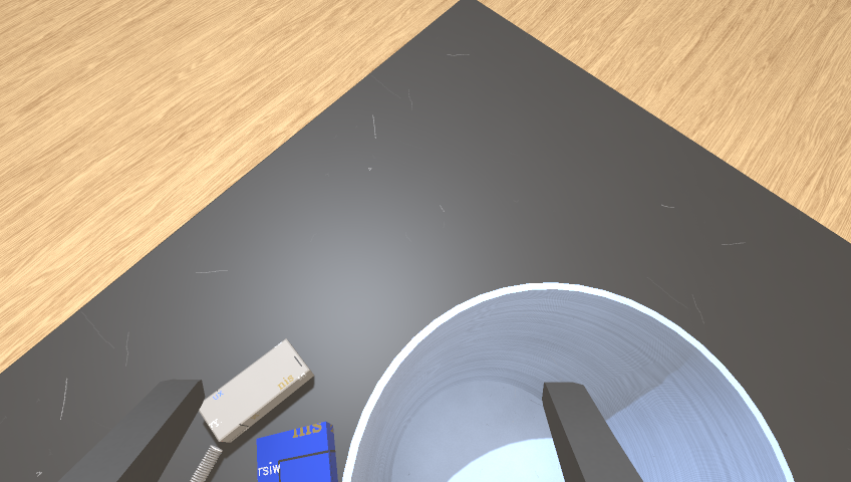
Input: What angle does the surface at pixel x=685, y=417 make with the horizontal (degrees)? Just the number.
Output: 87
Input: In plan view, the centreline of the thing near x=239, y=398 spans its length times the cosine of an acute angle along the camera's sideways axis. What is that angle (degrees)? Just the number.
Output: 41
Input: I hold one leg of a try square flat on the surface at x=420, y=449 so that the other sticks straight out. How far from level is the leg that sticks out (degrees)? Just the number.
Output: 90
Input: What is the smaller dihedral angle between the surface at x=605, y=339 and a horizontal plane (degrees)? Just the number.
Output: 87
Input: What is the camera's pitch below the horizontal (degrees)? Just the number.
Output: 66
